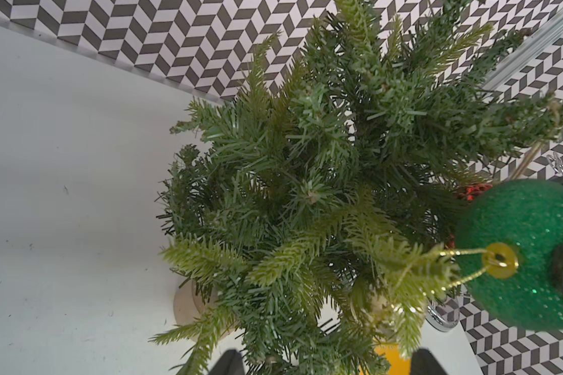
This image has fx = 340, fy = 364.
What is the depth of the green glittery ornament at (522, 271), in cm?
12.4
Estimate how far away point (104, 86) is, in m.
0.447
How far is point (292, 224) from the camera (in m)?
0.188
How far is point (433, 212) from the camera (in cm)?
21.9
